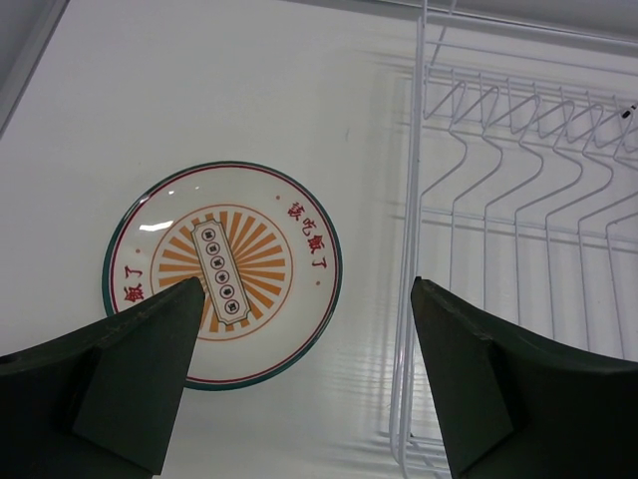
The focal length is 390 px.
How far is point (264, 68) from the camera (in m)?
0.44
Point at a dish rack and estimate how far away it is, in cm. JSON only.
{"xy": [521, 200], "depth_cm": 40.1}
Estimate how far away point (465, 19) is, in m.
0.49
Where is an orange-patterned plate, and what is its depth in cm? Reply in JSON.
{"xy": [233, 225], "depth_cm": 36.2}
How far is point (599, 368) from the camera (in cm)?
6.1
